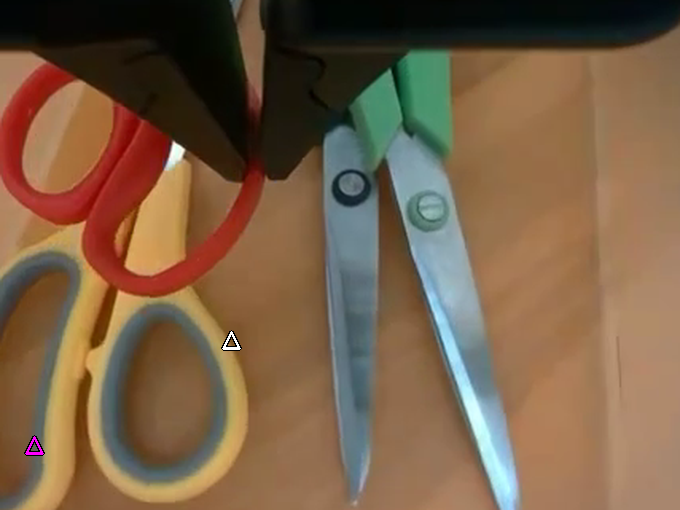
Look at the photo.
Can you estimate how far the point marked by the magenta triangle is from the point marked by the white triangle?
about 5.7 centimeters
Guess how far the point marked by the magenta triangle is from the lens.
about 12.7 centimeters
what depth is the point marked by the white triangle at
about 14.5 centimeters
